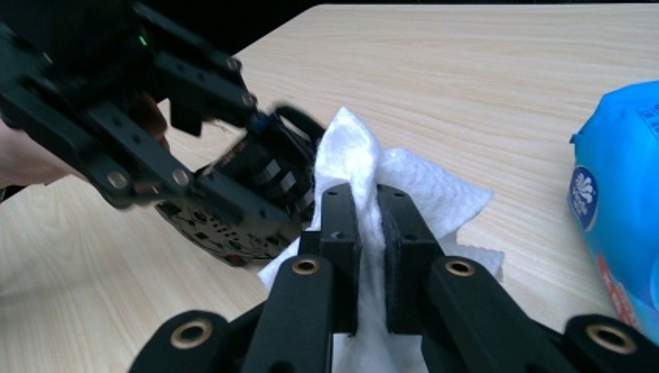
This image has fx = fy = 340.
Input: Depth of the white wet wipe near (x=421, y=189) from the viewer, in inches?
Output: roughly 4.3 inches
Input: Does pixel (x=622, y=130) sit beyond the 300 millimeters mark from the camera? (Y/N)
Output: N
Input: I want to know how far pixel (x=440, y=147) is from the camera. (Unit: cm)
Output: roughly 26.8 centimeters
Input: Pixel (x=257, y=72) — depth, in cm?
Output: roughly 48.2 centimeters
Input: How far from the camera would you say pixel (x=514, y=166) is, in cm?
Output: roughly 23.3 centimeters
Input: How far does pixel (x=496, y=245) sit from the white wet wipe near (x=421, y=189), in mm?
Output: roughly 114 millimeters
